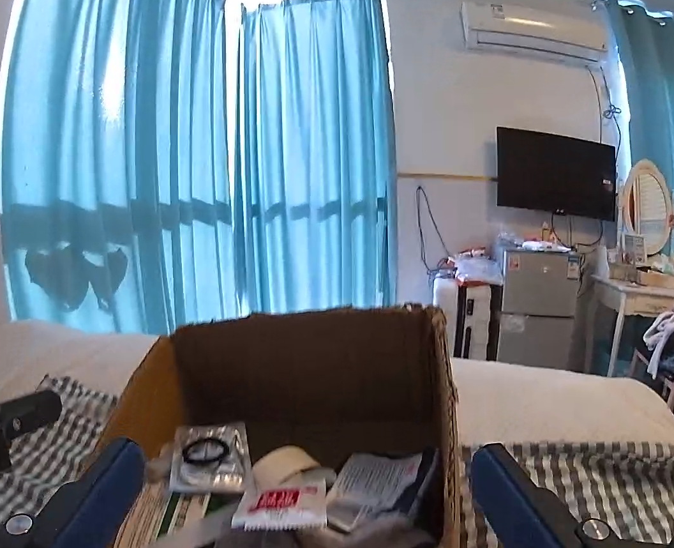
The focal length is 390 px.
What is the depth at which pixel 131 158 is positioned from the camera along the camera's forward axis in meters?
1.315

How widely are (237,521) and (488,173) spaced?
6.817 feet

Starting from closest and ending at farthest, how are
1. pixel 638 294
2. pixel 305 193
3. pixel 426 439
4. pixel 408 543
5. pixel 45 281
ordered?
pixel 408 543 → pixel 426 439 → pixel 45 281 → pixel 638 294 → pixel 305 193

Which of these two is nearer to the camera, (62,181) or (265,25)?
(62,181)

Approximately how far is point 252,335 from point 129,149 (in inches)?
51.15

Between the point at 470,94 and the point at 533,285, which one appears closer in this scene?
the point at 533,285

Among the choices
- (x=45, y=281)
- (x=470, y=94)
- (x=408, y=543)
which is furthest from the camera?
(x=470, y=94)

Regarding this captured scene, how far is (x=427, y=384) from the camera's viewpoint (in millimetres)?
349

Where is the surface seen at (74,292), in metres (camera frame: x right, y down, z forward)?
(-0.839, 0.035, 1.067)

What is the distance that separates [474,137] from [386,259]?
0.860 metres

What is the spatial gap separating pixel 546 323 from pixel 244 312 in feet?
5.614

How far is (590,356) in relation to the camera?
1821 millimetres

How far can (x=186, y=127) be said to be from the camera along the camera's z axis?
171.1 centimetres

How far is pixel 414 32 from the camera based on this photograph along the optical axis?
1936 mm

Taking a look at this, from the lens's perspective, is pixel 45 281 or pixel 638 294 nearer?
pixel 45 281

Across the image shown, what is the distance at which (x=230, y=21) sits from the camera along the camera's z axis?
80.63 inches

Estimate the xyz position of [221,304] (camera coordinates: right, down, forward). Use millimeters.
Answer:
(-645, 163, 2144)

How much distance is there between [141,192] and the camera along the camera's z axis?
1391 mm

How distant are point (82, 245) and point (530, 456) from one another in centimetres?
129.8

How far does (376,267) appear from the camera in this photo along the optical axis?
7.416 feet

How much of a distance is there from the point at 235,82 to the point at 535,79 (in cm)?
173.5

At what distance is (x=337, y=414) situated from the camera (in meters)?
0.395

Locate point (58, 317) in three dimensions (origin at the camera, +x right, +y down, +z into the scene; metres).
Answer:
(-0.878, 0.110, 1.016)
